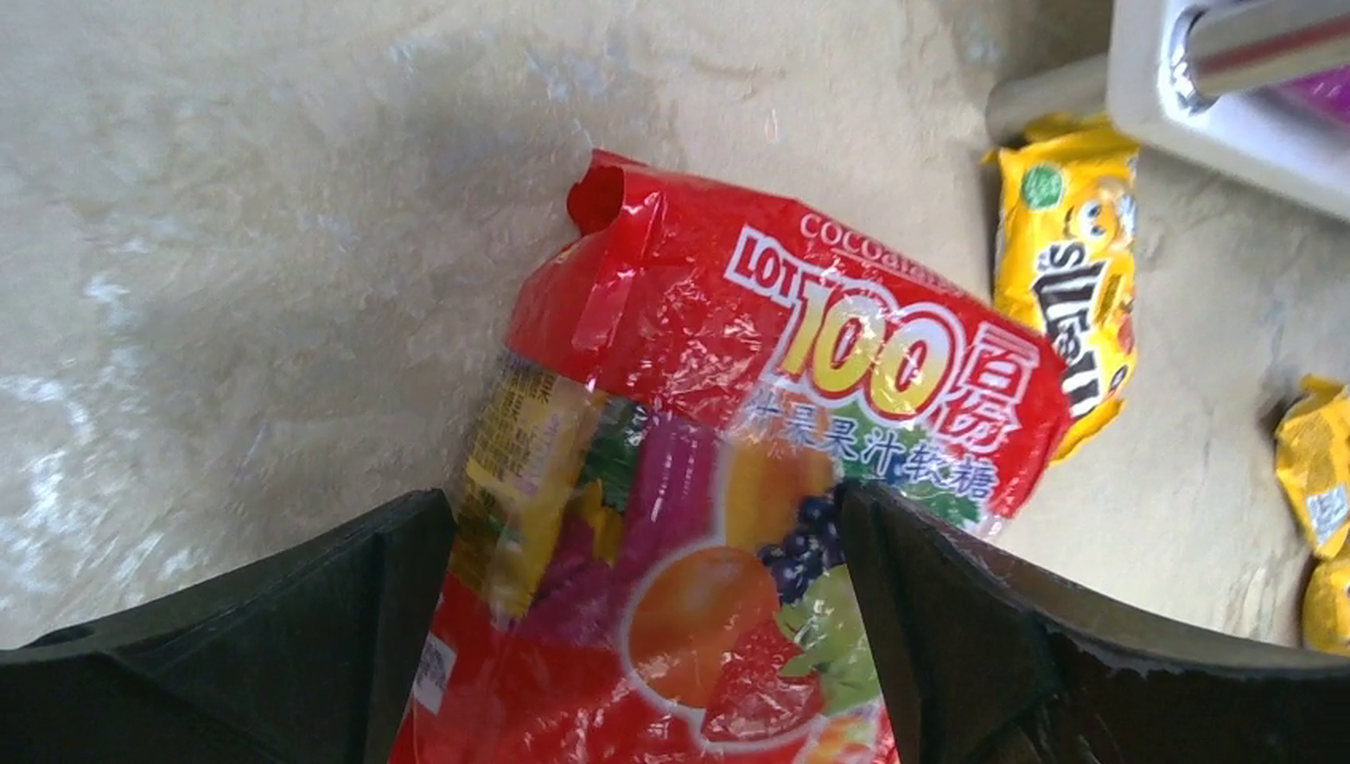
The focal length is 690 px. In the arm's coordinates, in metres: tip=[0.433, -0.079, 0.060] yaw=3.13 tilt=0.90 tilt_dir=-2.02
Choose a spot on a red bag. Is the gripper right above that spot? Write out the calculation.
Red bag: pixel (766, 479)
Spot straight below the gripper: (649, 503)
Error right in the image ~ 0.018 m
Error up in the image ~ 0.007 m
Image right, in the arm's axes = (cos(yaw), sin(yaw)) = (cos(3.13), sin(3.13)) = (-1.000, 0.012)
Image up, in the arm's axes = (-sin(yaw), cos(yaw)) = (-0.012, -1.000)
Move = error right * image right + error up * image up = 0.018 * (-1.000, 0.012) + 0.007 * (-0.012, -1.000) = (-0.018, -0.007) m
New position = tip + move = (0.433, -0.079) + (-0.018, -0.007) = (0.415, -0.086) m
Length of the move = sqrt((-0.018)**2 + (-0.007)**2) = 0.019 m
Lined up (within 0.02 m)? 0.019 < 0.02, so yes
